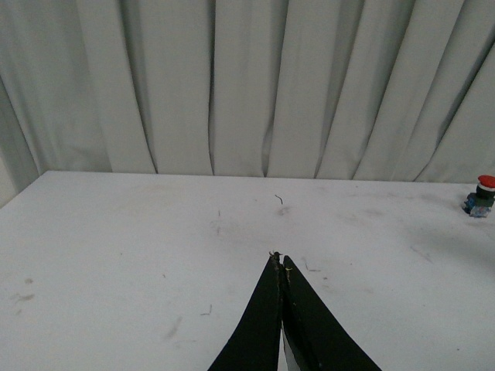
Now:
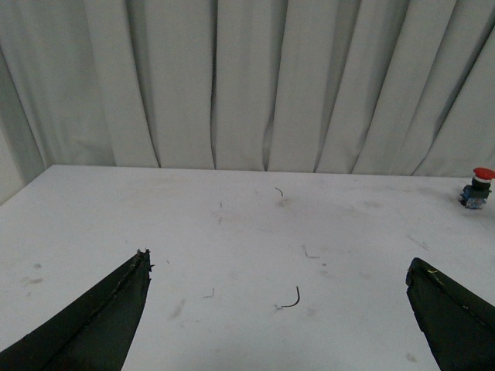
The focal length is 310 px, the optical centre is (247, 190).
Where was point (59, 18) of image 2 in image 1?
[51, 21]
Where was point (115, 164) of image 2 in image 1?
[111, 170]
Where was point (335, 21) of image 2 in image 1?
[337, 25]
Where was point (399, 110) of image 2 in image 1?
[402, 116]
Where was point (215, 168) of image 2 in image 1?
[213, 174]
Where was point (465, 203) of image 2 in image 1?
[469, 211]
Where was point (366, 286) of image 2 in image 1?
[369, 301]
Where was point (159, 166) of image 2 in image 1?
[156, 172]
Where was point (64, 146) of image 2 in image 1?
[58, 152]
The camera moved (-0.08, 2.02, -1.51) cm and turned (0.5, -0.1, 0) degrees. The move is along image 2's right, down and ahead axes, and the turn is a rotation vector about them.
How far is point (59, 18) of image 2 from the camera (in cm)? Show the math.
Match in image 1: (51, 21)
Lens distortion: small
Without the rotation = (51, 21) rotated by (-0.5, 0.1, 0) degrees = (53, 25)
Shift in y = 25 - 18 = 7 px, too small to triangulate
Depth by eye: about 51.7 cm
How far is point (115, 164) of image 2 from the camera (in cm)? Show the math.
Match in image 1: (111, 170)
Lens distortion: small
Without the rotation = (111, 170) rotated by (-0.5, 0.1, 0) degrees = (112, 173)
Shift in y = 173 - 164 = 9 px, too small to triangulate
Depth by eye: about 69.0 cm
